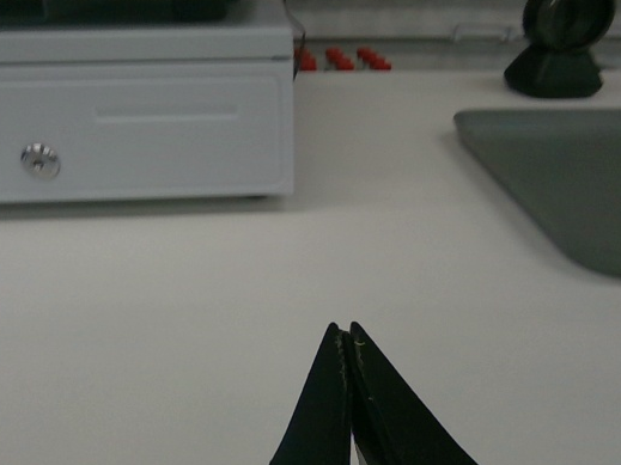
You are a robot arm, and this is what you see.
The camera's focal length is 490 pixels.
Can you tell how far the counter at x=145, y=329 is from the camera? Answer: Roughly 8.2 inches.
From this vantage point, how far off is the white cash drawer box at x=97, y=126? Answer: Roughly 10.2 inches.
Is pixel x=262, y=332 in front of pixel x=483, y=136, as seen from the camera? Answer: Yes.
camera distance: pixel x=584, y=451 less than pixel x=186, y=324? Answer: Yes.
